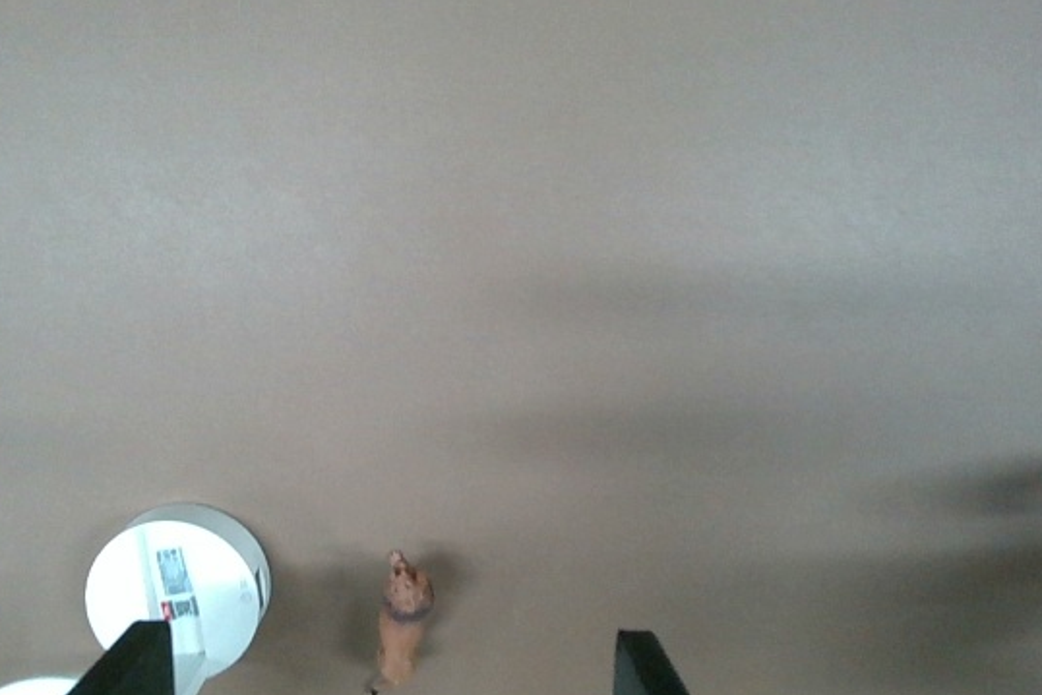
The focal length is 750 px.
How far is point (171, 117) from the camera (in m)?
0.482
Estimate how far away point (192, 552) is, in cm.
50.1
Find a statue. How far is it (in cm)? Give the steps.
Pixel: (390, 670)
Opposite edges: (377, 621), (425, 630)
Apparent size = sqrt((425 - 377)^2 + (630 - 621)^2) = 49 px
Real size: about 3.1 cm
Distance from the camera = focal length * real size / apparent size = 750 * 3.1 / 49 = 47.4 cm
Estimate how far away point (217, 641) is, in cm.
51.1
